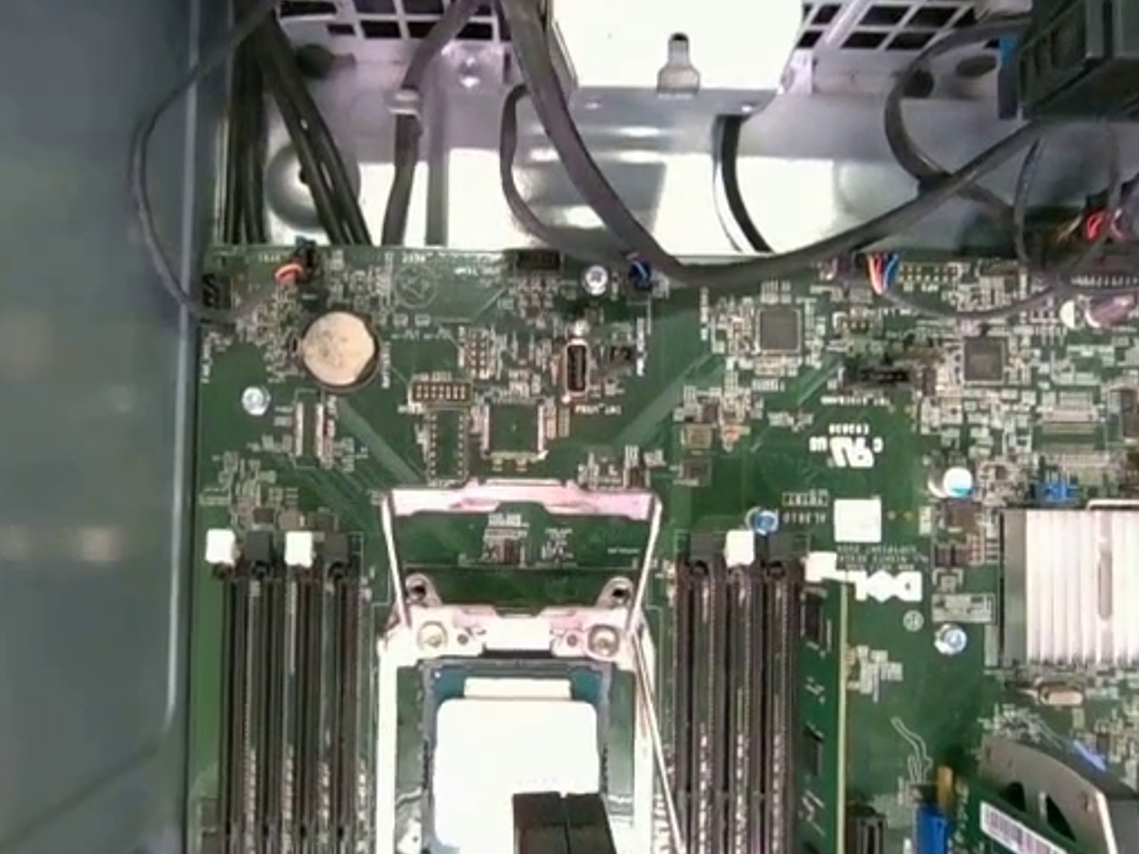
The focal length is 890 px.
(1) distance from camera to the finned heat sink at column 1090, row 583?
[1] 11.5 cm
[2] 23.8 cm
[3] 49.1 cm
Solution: 2
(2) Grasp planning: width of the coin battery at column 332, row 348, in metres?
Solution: 0.022 m
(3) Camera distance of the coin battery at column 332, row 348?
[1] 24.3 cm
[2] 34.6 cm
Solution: 1
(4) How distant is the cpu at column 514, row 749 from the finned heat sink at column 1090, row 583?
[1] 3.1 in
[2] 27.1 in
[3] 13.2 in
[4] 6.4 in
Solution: 4
